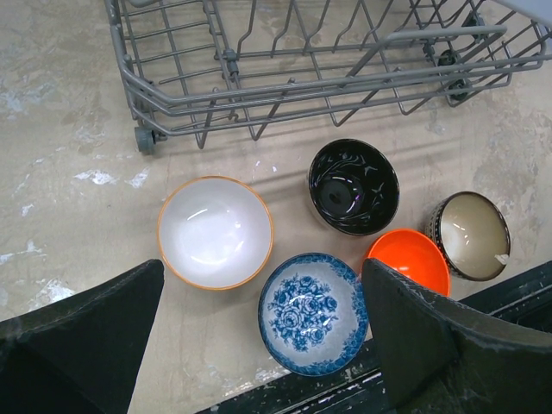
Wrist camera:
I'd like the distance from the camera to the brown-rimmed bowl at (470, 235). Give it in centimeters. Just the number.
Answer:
45.6
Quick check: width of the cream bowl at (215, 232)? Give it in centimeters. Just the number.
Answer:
11.2
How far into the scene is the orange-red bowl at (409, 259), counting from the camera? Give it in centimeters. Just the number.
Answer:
40.6
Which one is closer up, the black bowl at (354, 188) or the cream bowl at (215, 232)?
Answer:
cream bowl
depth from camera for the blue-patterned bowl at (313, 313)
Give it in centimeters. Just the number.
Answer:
38.1
